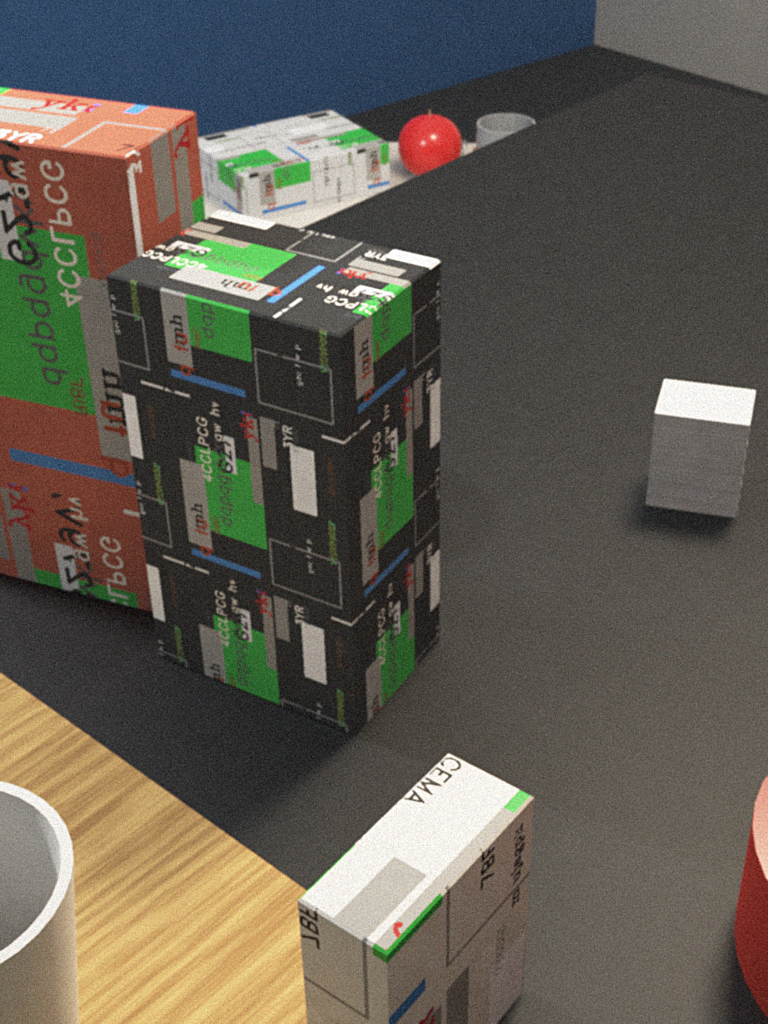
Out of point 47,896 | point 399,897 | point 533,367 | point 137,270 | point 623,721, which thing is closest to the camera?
point 399,897

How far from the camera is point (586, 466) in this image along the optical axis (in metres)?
0.697

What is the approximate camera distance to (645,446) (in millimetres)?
711

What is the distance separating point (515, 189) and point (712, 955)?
64.9 cm

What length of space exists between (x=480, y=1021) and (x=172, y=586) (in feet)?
0.692

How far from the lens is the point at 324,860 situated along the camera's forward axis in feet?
1.616

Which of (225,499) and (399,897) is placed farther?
(225,499)

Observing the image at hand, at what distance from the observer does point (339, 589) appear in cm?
50.6

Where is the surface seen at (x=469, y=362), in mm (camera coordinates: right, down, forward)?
(47, -82, 787)

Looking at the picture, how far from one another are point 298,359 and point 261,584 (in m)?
0.102

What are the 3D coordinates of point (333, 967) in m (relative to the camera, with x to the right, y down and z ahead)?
(-0.013, 0.119, 0.374)

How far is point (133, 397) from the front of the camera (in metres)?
0.512

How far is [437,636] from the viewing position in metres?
0.585

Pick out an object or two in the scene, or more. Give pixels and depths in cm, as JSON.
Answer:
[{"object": "box", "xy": [286, 458], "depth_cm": 48.7}]

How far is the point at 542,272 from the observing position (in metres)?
0.881

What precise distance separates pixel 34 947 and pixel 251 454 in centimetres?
19.5

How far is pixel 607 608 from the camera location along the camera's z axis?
23.81 inches

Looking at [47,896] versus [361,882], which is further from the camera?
[47,896]
